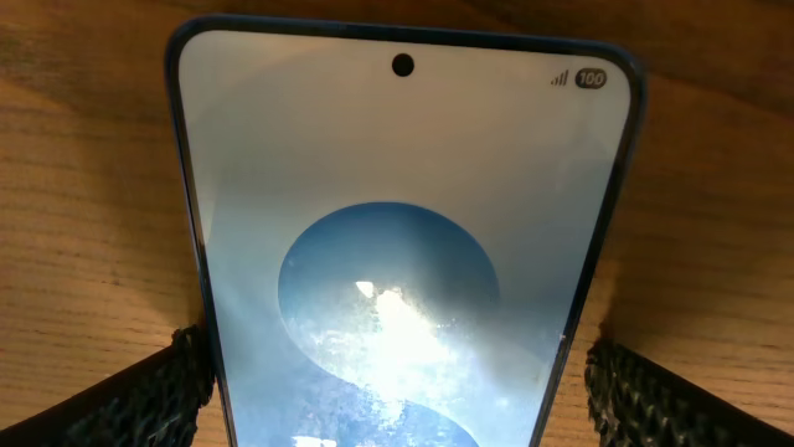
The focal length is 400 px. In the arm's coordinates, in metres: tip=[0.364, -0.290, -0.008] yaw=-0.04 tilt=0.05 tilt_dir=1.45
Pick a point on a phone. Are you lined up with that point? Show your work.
Phone: at (403, 154)
Where the gripper would land: (395, 366)
Gap right in the image ≈ 0.001 m
Gap up in the image ≈ 0.052 m
Image right, in the arm's axes = (cos(yaw), sin(yaw)) = (cos(-0.04), sin(-0.04)) = (0.999, -0.040)
Image up, in the arm's axes = (-sin(yaw), cos(yaw)) = (0.040, 0.999)
Move = gap right · image right + gap up · image up = 0.001 · (0.999, -0.040) + 0.052 · (0.040, 0.999) = (0.003, 0.052) m
Target = tip + move = (0.364, -0.290) + (0.003, 0.052) = (0.367, -0.238) m
Length of the move = √(0.003² + 0.052²) = 0.052 m
Lined up (within 0.02 m)? 0.052 ≥ 0.02, so no
